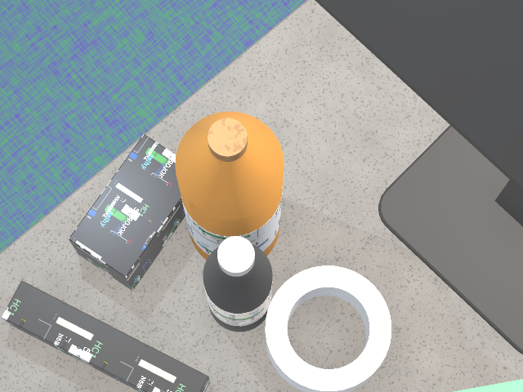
A string stretched from the box at (99, 344) to the spot at (21, 297) would measure 0.08 metres.
The distance from the camera to the box at (99, 344) is 1.29 metres.
Of the spot at (117, 144) and the spot at (440, 370), the one with the larger depth is the spot at (117, 144).
The distance between the lens and the bottle at (238, 284) is 1.17 metres.
In camera coordinates, the spot at (292, 197) has a depth of 1.37 metres.
As far as I can tell, the spot at (328, 40) is 1.41 metres from the camera.
The bottle at (238, 284) and the spot at (117, 144) sit about 0.94 metres from each other.
